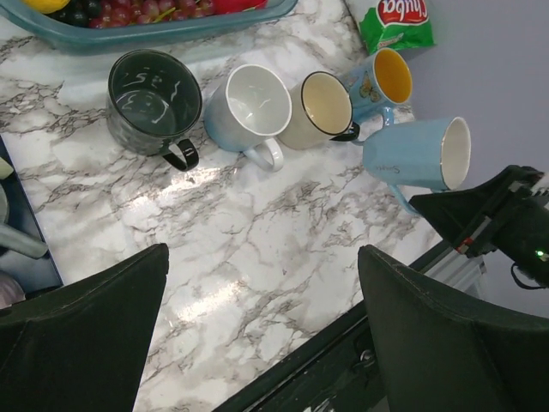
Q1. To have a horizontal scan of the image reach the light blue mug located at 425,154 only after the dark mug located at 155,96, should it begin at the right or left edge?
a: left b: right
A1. a

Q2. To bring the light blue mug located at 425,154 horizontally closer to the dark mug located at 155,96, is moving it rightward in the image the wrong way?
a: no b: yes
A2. b

